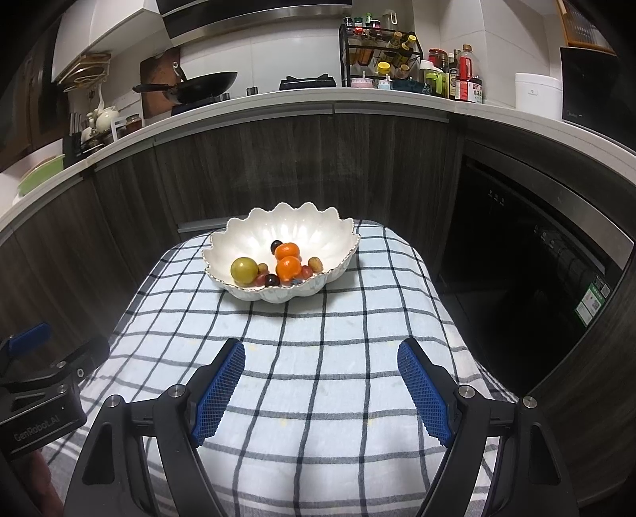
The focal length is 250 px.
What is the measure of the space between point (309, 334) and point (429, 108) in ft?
2.291

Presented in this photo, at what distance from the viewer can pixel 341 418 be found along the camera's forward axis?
0.785 ft

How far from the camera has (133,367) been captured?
281 millimetres

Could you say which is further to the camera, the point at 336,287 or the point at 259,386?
the point at 336,287

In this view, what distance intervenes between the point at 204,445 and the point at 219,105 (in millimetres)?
758

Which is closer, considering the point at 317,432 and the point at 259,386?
the point at 317,432

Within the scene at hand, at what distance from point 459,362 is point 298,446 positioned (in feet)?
0.740

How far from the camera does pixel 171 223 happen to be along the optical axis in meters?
0.780

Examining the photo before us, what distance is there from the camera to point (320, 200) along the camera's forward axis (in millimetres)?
758

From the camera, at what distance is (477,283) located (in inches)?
24.54

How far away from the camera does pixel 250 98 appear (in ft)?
1.722

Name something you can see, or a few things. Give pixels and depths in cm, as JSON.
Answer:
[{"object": "yellow-green round fruit", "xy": [243, 271], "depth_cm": 39.6}, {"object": "blue-checked cloth", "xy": [318, 338], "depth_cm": 33.4}, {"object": "white scalloped bowl", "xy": [318, 235], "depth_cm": 51.5}]

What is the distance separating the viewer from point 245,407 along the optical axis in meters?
0.253

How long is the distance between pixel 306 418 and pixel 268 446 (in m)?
0.056

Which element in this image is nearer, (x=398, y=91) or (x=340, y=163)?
(x=398, y=91)

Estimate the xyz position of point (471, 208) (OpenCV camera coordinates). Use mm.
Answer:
(445, -193, 610)

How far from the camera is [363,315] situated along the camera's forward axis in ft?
1.182

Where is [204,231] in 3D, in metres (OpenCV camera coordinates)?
(-0.421, -0.153, 0.806)
